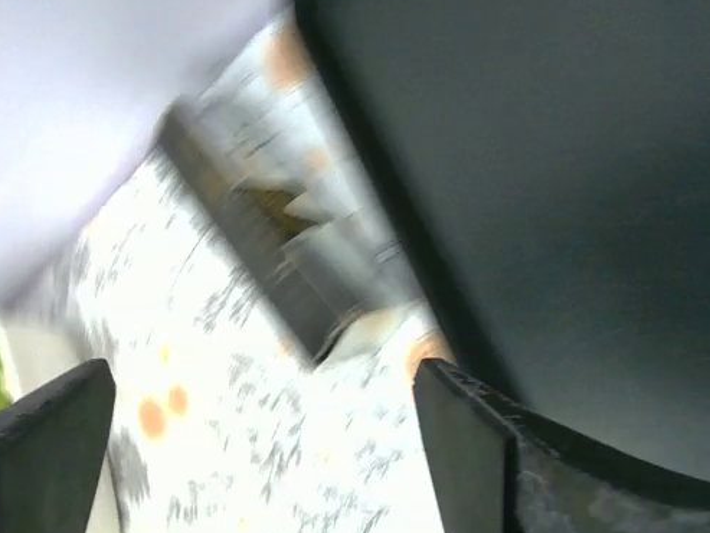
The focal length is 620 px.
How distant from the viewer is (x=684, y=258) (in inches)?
10.22

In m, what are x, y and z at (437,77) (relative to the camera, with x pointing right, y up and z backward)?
(0.039, 0.094, -0.322)

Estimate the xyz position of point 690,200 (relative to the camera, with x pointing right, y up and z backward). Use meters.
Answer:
(0.127, 0.025, -0.258)

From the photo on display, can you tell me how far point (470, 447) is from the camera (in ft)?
0.367

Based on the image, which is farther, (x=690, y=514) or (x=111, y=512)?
(x=111, y=512)

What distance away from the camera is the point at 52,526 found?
0.325 feet

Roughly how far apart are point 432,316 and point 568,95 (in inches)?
4.44

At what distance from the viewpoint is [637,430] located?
268 mm

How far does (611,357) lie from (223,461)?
0.872 feet

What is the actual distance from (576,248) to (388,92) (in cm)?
12.7

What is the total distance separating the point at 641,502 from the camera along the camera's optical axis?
0.067 meters

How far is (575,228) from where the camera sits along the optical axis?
283 millimetres

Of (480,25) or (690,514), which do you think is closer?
(690,514)

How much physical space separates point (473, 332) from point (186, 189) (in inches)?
7.43

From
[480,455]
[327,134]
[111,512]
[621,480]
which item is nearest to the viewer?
[621,480]

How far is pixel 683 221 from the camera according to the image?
259mm

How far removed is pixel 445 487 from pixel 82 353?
0.487m

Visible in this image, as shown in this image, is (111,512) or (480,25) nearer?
(480,25)

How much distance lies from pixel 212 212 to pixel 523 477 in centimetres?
29.5

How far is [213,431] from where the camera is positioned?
16.85 inches

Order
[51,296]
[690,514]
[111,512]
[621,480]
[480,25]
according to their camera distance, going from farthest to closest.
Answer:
1. [51,296]
2. [111,512]
3. [480,25]
4. [621,480]
5. [690,514]

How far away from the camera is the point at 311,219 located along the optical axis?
13.56 inches

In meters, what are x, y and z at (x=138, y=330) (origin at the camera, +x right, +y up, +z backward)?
(-0.174, -0.051, -0.482)
